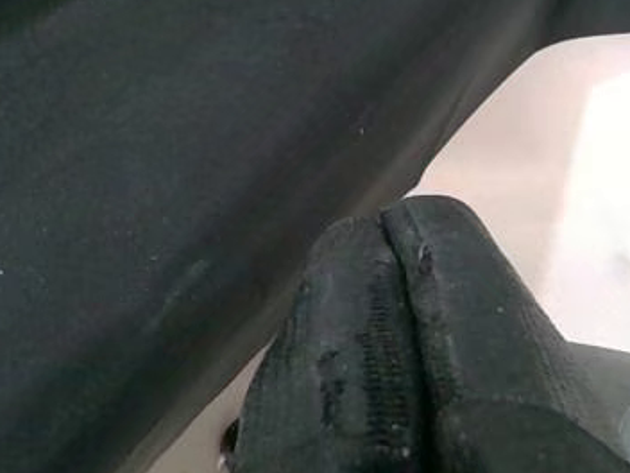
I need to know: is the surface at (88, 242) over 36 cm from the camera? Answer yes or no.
no

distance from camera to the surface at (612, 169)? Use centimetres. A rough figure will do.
54 cm

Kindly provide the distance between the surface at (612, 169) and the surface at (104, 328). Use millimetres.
466 mm

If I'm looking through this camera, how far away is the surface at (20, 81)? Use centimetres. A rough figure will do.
18 cm

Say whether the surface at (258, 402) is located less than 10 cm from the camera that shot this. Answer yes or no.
yes

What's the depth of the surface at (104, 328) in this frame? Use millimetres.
166 mm

